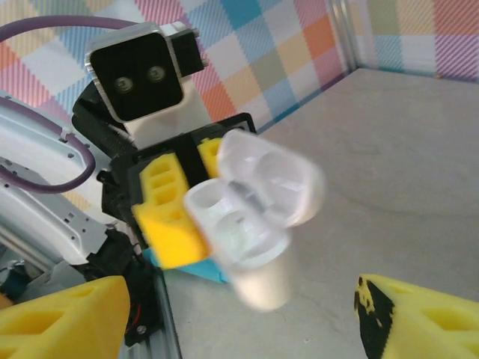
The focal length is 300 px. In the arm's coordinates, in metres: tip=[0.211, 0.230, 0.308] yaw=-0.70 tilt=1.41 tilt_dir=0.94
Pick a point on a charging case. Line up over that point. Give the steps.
Charging case: at (266, 191)
Spot straight below the gripper: (240, 291)
Error right in the picture ≈ 0.017 m
Error up in the picture ≈ 0.023 m
Picture right, in the arm's axes = (cos(yaw), sin(yaw)) = (cos(-0.70), sin(-0.70)) = (0.765, -0.644)
Picture up, in the arm's axes = (-sin(yaw), cos(yaw)) = (0.644, 0.765)
Move = error right × picture right + error up × picture up = 0.017 × (0.765, -0.644) + 0.023 × (0.644, 0.765) = (0.028, 0.007) m
Target = tip + move = (0.211, 0.230) + (0.028, 0.007) = (0.239, 0.237) m
Distance to move = √(0.028² + 0.007²) = 0.029 m
Lined up already (within 0.02 m)? 0.029 ≥ 0.02, so no
